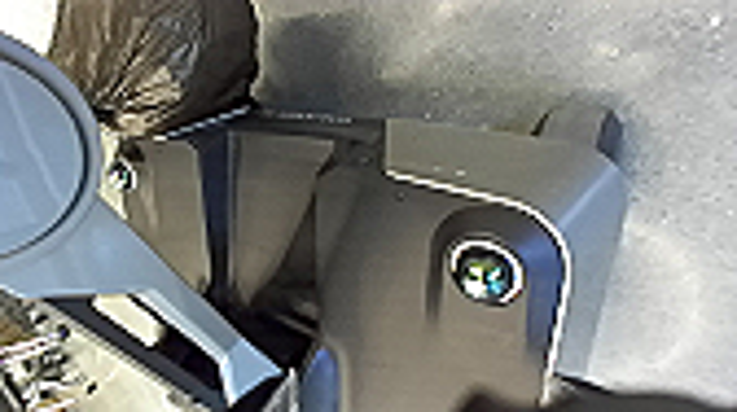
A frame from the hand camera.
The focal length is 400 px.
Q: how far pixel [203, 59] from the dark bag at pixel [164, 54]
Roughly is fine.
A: 4 cm
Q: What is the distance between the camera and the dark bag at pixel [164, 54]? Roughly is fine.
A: 48 cm
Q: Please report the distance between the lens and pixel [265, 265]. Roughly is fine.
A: 51 cm
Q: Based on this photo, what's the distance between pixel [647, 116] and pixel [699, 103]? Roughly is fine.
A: 4 cm
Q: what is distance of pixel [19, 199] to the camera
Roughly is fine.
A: 21 cm
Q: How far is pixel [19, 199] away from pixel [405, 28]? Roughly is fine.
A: 48 cm
